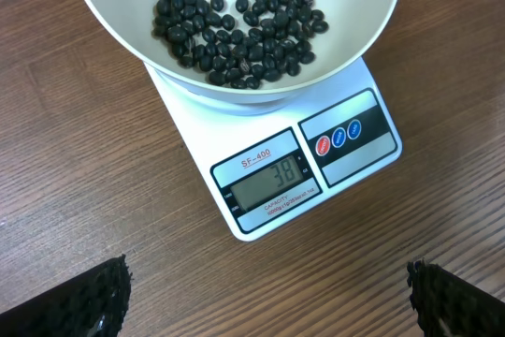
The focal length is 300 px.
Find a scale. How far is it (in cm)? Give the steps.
Pixel: (280, 158)
Edge pixels: (193, 156), (365, 66)
Span in the image = √((365 − 193)² + (156 − 66)²) = 194 px
Real span ≈ 15.0 cm
Distance = focal length × real span / span in the image = 300 × 15.0 / 194 = 23.2 cm
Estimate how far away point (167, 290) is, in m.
0.23
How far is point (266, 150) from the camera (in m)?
0.22
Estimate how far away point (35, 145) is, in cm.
21.9
